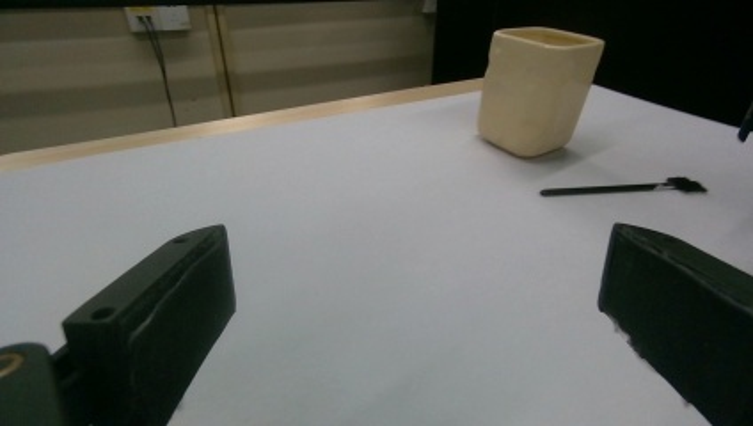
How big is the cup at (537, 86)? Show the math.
Real span ≈ 14.0 cm
Edge pixels: (522, 156), (551, 28)
Span in pixels = √((551 - 522)² + (156 - 28)²) = 131 px
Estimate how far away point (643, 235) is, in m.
0.081
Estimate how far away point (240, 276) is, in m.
0.241
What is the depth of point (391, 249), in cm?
26.9
